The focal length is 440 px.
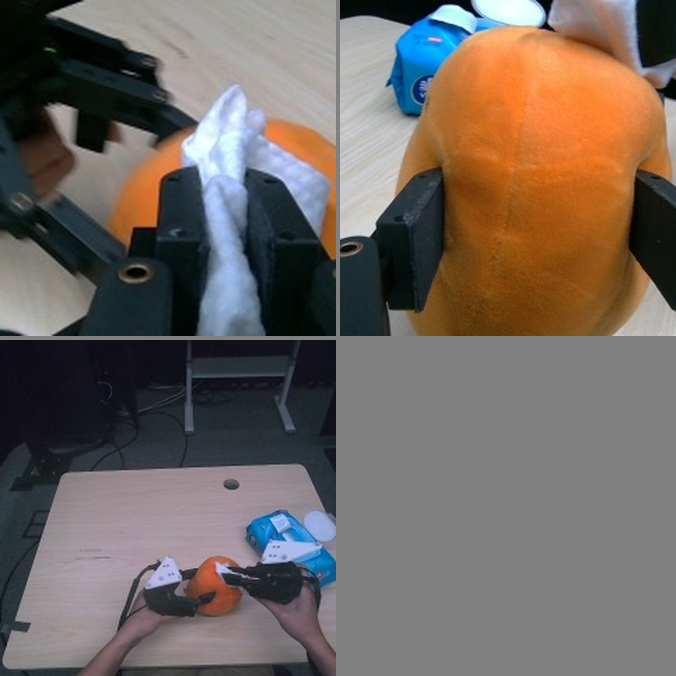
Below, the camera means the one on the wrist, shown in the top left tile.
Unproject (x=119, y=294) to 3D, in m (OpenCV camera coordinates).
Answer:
(-0.007, 0.018, 0.063)

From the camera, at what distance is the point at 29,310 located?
0.249 meters

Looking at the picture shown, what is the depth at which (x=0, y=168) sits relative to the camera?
0.151 m

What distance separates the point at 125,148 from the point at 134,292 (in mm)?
276

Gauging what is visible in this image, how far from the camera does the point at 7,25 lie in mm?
165

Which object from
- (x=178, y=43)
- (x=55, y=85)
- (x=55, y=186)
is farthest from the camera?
(x=178, y=43)

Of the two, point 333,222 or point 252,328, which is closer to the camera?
point 252,328

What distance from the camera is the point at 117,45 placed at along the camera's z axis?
197 millimetres

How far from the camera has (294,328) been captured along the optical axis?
0.075m

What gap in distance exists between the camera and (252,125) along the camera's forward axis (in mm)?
131

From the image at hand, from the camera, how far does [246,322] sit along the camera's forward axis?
74mm

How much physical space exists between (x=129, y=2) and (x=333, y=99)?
0.933 ft

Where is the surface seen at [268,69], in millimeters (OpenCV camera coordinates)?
(89, -87, 384)

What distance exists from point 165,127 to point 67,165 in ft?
0.221

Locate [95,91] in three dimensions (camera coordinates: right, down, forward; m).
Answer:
(-0.031, -0.033, 0.188)

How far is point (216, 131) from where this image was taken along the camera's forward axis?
0.123 meters

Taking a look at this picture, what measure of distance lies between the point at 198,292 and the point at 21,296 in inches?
8.28

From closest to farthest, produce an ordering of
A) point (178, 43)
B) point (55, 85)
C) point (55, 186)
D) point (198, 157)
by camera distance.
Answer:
point (198, 157)
point (55, 85)
point (55, 186)
point (178, 43)

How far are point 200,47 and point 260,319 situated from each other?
14.85 inches

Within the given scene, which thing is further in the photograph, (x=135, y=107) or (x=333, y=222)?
(x=135, y=107)

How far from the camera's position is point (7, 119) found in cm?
17.5

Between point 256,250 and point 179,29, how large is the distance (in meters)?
0.407

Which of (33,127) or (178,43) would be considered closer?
(33,127)
